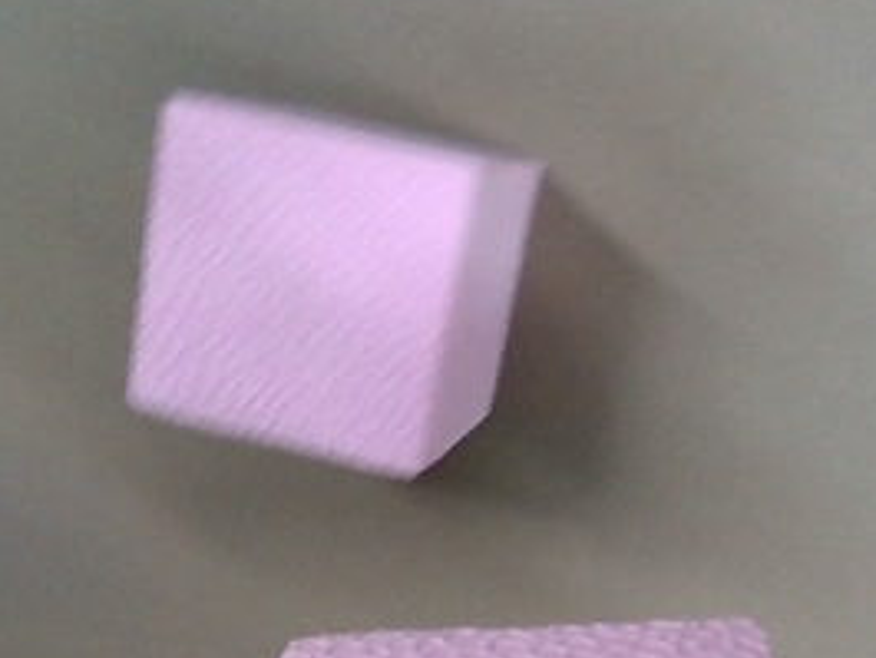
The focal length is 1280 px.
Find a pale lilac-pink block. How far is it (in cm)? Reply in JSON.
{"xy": [332, 262], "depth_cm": 23.8}
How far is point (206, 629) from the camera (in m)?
0.326
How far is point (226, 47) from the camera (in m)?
0.292
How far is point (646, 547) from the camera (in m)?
0.303
